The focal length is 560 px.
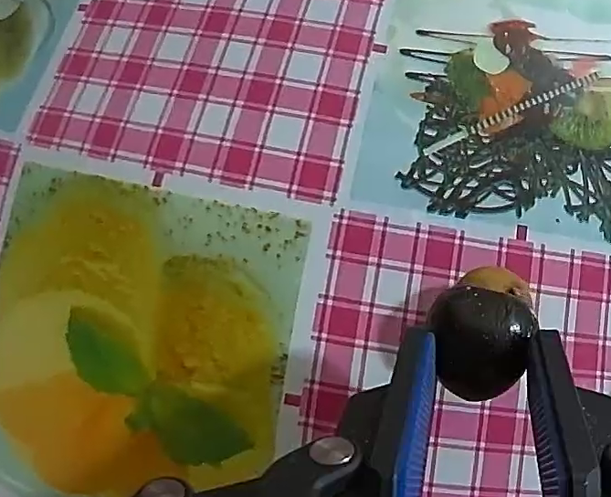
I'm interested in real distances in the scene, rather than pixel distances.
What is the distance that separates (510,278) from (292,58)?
107mm

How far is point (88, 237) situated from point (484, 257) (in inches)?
5.20

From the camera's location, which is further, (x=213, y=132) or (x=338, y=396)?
(x=213, y=132)

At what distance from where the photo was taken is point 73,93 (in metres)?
0.196

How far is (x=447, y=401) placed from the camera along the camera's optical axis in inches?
6.37

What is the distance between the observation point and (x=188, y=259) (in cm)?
17.8

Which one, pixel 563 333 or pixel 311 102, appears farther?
pixel 311 102

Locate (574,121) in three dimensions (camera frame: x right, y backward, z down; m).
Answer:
(0.094, -0.178, -0.045)

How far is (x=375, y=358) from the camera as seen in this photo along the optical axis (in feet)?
0.547

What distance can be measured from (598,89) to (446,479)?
0.148 m

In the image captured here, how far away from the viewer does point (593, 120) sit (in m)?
0.178

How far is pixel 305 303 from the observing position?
0.172m

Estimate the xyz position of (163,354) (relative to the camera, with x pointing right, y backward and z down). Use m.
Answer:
(-0.046, -0.172, 0.033)

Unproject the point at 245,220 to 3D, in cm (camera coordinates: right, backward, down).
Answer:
(-1.9, -18.0, -0.9)

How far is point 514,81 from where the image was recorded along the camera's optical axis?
0.604ft

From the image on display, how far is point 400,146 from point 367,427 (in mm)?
115

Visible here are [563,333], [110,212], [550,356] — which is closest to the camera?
[550,356]

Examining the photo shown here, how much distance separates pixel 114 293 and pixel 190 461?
0.057m

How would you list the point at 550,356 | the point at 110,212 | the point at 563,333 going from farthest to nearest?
the point at 110,212 → the point at 563,333 → the point at 550,356

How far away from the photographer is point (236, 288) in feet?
0.573

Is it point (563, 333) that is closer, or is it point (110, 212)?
point (563, 333)

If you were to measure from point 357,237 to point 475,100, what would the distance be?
0.064 m

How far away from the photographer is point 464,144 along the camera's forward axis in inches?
7.08
